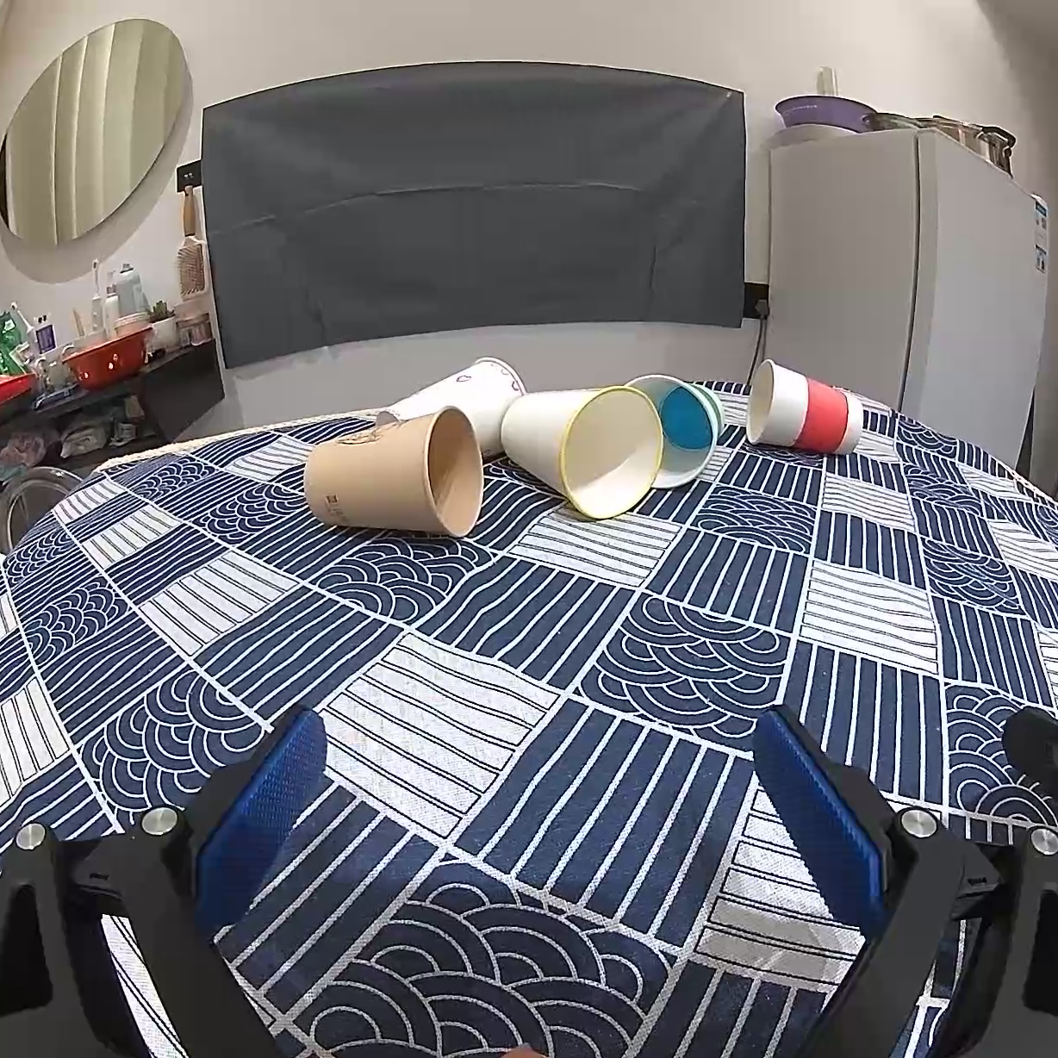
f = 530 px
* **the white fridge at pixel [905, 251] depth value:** 63 centimeters
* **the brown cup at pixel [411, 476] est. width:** 5 centimeters
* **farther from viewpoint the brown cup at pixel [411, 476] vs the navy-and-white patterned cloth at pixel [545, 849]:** The brown cup
